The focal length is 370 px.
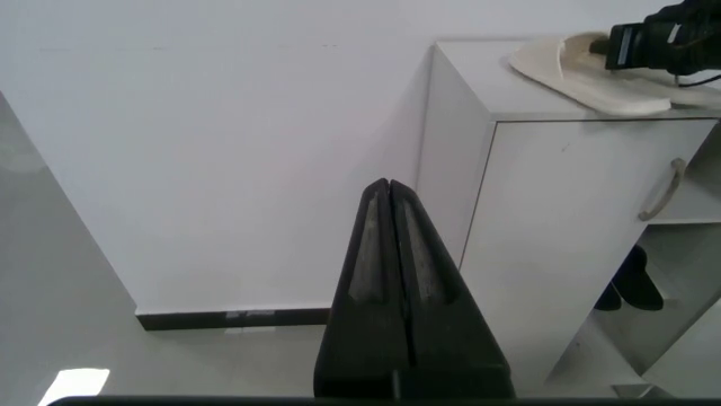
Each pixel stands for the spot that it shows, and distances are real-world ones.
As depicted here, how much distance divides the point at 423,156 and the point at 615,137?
0.905 feet

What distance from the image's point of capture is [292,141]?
57.1cm

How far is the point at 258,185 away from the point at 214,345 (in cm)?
42.3

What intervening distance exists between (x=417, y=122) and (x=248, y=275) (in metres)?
0.470

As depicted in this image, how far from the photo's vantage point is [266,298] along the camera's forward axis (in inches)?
32.30

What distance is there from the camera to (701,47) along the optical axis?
31.2cm

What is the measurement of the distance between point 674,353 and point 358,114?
0.661 m

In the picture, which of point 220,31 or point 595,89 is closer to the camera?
point 595,89

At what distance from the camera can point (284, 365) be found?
30.85 inches

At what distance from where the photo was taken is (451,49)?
463 millimetres

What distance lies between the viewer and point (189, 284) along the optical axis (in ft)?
2.555

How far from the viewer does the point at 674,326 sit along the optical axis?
1.995 ft

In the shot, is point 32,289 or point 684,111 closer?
point 684,111

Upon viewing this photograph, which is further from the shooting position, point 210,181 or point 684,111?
point 210,181

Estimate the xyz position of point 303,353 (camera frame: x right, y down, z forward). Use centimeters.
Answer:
(-12.4, 31.9, 80.4)

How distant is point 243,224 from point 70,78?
331 mm

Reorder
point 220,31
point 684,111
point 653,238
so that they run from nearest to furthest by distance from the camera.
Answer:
point 684,111 → point 220,31 → point 653,238

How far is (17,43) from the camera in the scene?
46.9cm

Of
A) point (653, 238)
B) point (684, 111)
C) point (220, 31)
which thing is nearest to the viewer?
point (684, 111)

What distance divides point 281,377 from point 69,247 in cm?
68.6

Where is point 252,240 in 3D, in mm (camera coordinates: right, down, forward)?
(-205, 63, 704)

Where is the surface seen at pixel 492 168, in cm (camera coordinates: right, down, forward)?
(12.8, -3.8, 35.4)

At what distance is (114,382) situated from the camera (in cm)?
75.1
